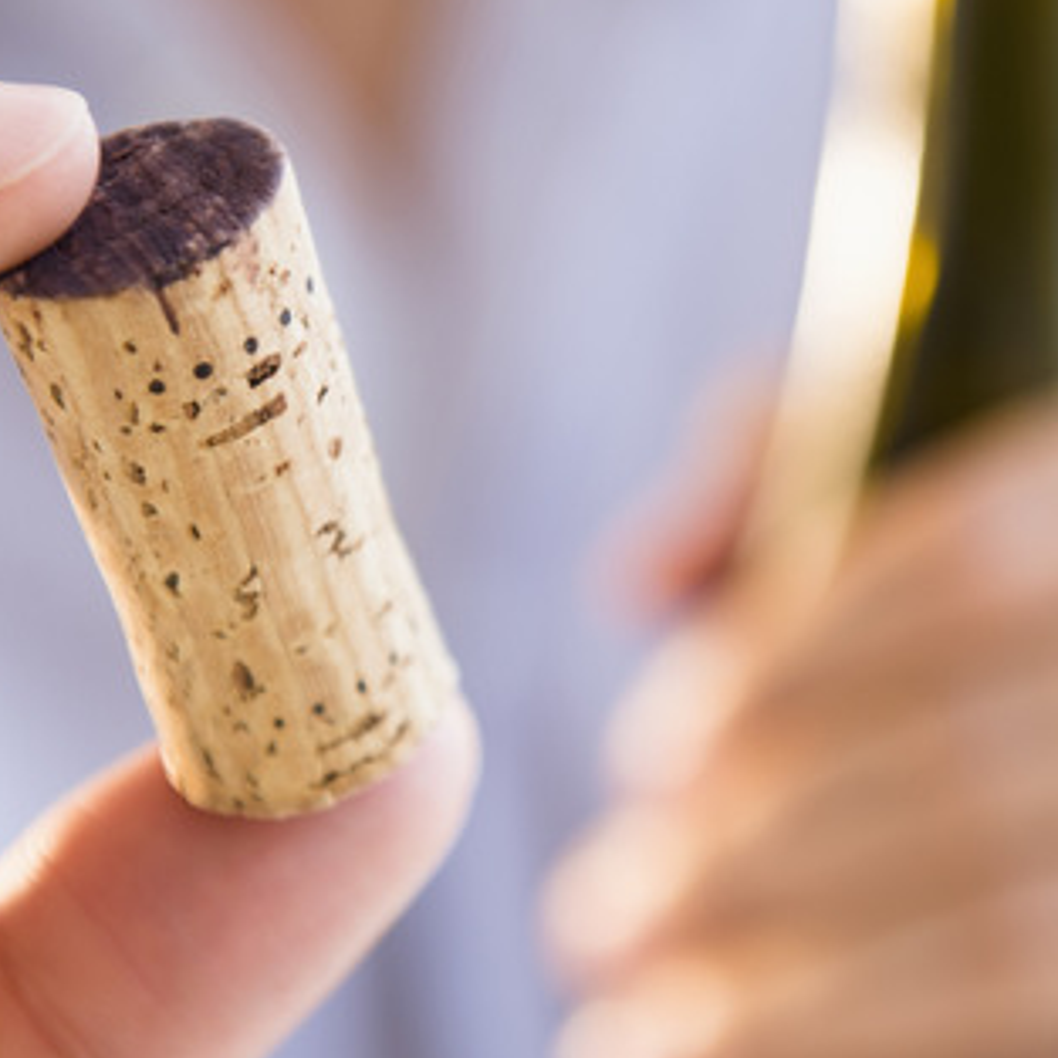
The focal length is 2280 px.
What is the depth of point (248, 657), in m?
0.168
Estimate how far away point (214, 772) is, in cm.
17.3
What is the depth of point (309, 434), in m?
0.161
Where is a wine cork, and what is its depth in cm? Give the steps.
Position in the image: (224, 471)
Endpoints: (123, 133), (326, 802)
Span in pixels = sqrt((326 - 123)**2 + (802 - 133)**2) = 699 px
Actual span ~ 4.9 cm
Depth = focal length * actual span / span in pixels = 2280 * 4.9 / 699 = 16.0 cm
